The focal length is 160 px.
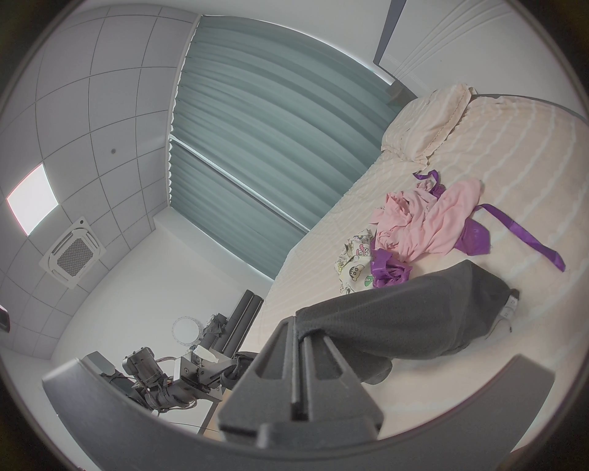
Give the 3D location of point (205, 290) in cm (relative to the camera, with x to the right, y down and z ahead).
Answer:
(-165.9, 103.1, 265.3)

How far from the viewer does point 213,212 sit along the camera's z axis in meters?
2.502

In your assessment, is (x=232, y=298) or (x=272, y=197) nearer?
(x=272, y=197)

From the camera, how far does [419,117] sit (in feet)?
1.477

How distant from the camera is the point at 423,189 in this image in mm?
392

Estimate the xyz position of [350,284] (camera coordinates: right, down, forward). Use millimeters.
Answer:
(164, 140, 435)

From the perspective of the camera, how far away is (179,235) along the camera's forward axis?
267.7 cm

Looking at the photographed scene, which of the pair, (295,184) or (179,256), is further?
(179,256)

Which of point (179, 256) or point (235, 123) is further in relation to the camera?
point (179, 256)

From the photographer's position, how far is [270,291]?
1.577m

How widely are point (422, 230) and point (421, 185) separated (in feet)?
0.682

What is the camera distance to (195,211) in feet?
8.729

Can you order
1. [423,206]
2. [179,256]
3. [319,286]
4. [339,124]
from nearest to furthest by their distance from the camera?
[423,206] < [319,286] < [339,124] < [179,256]

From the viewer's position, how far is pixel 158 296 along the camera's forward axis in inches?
86.08

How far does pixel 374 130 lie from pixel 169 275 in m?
3.720

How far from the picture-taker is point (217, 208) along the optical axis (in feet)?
7.961

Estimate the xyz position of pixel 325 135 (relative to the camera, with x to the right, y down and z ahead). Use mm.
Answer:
(296, -952, 1338)

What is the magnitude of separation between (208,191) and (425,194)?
8.560 ft

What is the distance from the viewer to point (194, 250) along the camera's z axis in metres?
2.696

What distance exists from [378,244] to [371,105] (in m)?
1.408

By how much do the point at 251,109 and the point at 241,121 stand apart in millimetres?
188

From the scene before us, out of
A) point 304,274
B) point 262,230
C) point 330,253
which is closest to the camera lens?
point 330,253

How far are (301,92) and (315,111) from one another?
0.226 m
